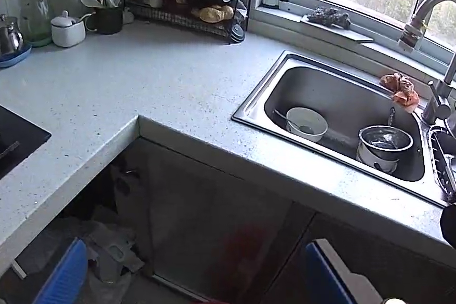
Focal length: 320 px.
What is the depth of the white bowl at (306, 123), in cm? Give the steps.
Physical size ≈ 12.9 cm
Edges: (285, 113), (326, 132)
Size in the image = √((326 - 285)² + (132 - 113)²) = 45 px
Depth = focal length · physical size / size in the image = 320 · 12.9 / 45 = 91.7 cm
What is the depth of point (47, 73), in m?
0.69
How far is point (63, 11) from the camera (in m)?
0.76
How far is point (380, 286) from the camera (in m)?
0.57
